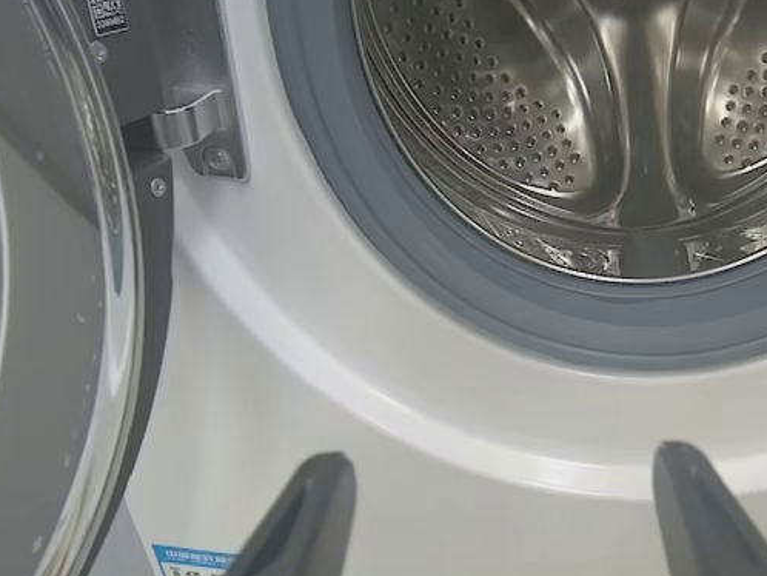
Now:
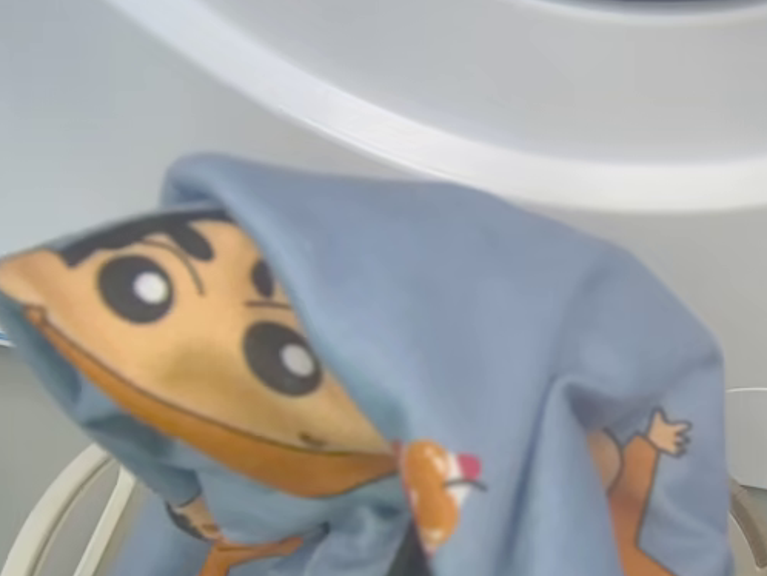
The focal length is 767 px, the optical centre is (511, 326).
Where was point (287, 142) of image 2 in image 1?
[464, 483]
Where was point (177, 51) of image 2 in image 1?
[397, 438]
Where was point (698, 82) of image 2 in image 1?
[735, 405]
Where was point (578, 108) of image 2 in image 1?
[657, 432]
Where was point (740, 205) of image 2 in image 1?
out of view
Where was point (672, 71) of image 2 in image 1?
[715, 401]
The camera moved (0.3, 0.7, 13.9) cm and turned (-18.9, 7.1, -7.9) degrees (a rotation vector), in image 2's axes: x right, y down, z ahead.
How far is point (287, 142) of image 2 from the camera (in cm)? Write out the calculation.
Match in image 1: (464, 483)
Lens distortion: small
With the camera's turn undone = (464, 483) rotated by (18.9, -7.1, 7.9) degrees = (364, 214)
Disparity in x = 364 - 287 = 77 px
Pixels from centre = 364 - 511 = -147 px
Depth = (focal length * move right - pixels from centre * move ahead) / disparity = (767 * 0.3 - (-147) * 13.9) / 77 = (230.1 - (-2043.3)) / 77 = 2273.4 / 77 = 29.5 cm
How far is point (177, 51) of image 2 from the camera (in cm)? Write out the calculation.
Match in image 1: (397, 438)
Lens distortion: small
With the camera's turn undone = (397, 438) rotated by (18.9, -7.1, 7.9) degrees = (298, 158)
Disparity in x = 298 - 177 = 121 px
Pixels from centre = 298 - 511 = -213 px
Depth = (focal length * move right - pixels from centre * move ahead) / disparity = (767 * 0.3 - (-213) * 13.9) / 121 = (230.1 - (-2960.7)) / 121 = 3190.8 / 121 = 26.4 cm
